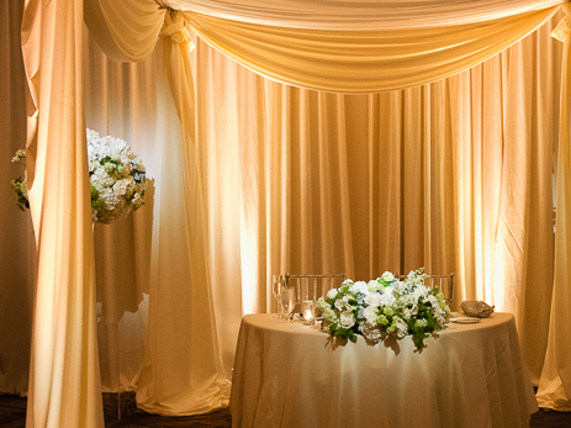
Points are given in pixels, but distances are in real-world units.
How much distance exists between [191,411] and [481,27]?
11.5 feet

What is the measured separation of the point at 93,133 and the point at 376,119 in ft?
7.50

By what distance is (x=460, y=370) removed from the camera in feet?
13.4

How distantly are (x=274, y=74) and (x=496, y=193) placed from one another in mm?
2193

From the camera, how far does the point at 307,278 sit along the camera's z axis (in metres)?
4.80

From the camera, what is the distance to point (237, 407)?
4895mm

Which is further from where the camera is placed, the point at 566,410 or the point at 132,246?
the point at 132,246

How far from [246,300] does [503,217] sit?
2298 mm

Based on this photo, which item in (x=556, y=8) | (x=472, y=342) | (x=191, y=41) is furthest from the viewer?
(x=191, y=41)

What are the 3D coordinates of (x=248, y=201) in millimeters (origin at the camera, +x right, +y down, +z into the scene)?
(-299, -103, 6519)

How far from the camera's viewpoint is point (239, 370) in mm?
4825

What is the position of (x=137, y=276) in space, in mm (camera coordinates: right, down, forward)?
(-1224, 531, 6623)

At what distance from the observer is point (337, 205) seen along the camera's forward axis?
6.51 metres

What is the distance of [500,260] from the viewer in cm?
626

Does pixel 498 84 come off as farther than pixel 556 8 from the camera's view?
Yes

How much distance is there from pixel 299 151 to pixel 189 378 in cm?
205

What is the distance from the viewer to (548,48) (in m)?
6.29

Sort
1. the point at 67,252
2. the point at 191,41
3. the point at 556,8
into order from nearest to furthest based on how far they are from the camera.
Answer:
the point at 67,252, the point at 556,8, the point at 191,41

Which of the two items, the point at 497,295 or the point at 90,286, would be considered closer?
the point at 90,286

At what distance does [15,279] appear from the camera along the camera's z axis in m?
6.66

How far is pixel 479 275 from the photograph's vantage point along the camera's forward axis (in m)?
6.39

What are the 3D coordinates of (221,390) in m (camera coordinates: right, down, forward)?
(-0.49, 1.38, 6.06)

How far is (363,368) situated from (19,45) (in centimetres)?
441
